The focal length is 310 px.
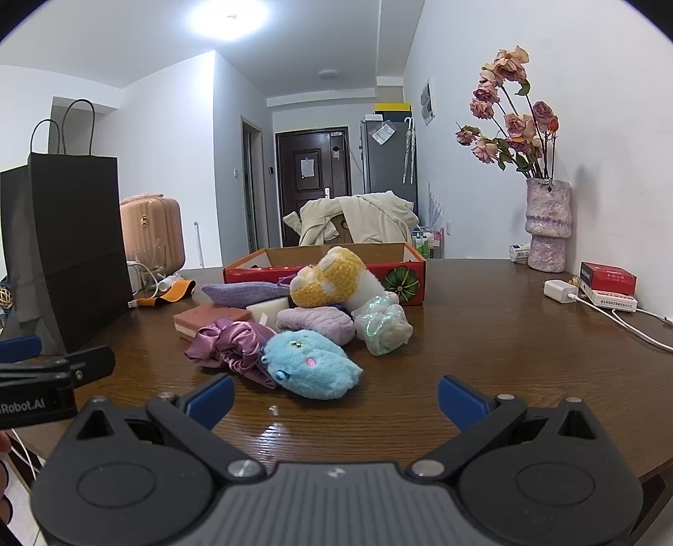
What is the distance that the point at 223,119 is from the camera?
2683 mm

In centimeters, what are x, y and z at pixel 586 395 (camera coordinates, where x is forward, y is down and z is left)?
(21.4, 8.6, -23.2)

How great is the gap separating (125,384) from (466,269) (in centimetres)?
69.3

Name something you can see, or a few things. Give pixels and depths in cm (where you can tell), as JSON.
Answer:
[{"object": "purple satin scrunchie", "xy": [231, 340], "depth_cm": 26.8}, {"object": "red cardboard box", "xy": [410, 269], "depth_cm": 46.4}, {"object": "pink layered sponge", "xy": [210, 315]}, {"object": "lilac pouch", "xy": [244, 294], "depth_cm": 41.6}, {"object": "yellow paw plush", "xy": [328, 277], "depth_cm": 36.1}, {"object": "blue plush", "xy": [313, 363], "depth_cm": 25.2}]

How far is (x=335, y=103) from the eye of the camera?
13.592 ft

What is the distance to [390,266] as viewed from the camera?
464 millimetres

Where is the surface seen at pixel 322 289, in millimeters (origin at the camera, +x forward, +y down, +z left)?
(371, -17, 18)

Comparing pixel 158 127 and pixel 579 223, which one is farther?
pixel 158 127

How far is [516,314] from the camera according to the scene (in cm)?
41.6

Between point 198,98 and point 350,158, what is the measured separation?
264.2 centimetres

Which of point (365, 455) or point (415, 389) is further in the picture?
point (415, 389)

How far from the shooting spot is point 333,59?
9.303 ft

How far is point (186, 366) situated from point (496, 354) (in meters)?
0.352

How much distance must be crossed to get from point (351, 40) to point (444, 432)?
11.540 ft

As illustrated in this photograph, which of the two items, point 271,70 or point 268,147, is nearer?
point 271,70

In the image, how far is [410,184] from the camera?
2.974m

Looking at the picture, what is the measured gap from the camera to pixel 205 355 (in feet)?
0.983

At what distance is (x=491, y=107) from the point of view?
662 millimetres
